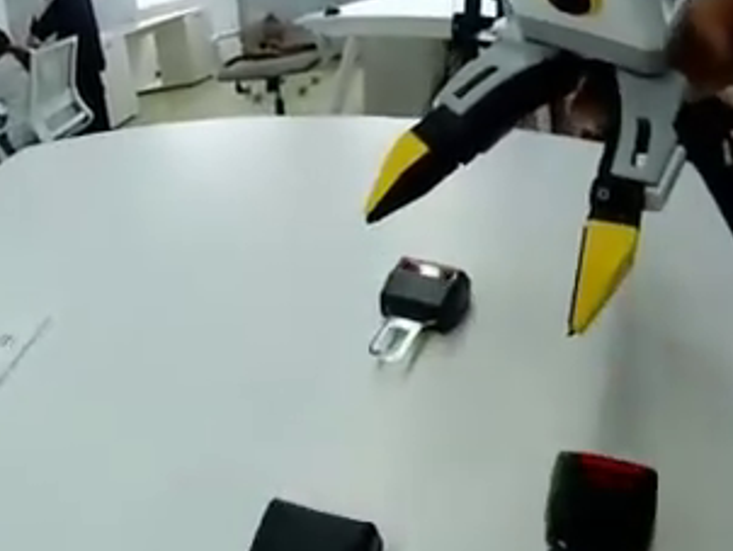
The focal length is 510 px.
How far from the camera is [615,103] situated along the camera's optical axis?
22.3 centimetres

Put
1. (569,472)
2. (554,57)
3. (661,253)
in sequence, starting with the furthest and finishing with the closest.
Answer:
(661,253)
(554,57)
(569,472)

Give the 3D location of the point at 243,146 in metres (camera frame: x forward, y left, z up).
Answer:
(0.634, 0.157, 0.169)

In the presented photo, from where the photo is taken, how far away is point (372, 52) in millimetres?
2323

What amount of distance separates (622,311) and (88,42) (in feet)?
11.225

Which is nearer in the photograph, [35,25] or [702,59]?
[702,59]

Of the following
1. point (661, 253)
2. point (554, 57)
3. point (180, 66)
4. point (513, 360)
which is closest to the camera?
point (554, 57)

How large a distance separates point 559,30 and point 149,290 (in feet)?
1.123

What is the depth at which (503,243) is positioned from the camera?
0.408 metres

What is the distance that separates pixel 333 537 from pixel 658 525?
16.0cm

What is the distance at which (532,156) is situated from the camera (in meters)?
0.560

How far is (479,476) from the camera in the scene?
0.774 ft

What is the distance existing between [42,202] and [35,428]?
16.99 inches

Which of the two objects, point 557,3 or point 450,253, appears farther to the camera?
point 450,253

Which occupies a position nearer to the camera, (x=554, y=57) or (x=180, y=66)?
(x=554, y=57)

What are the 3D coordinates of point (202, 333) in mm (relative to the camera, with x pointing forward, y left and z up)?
(341, 114, -37)

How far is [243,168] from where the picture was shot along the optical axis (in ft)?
1.875

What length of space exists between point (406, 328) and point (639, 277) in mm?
197

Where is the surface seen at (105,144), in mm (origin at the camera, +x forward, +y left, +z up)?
(750, 426, 231)

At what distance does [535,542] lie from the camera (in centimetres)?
20.4

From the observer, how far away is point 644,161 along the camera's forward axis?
0.671 feet

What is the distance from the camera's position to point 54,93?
245.1cm

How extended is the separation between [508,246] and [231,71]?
2451mm
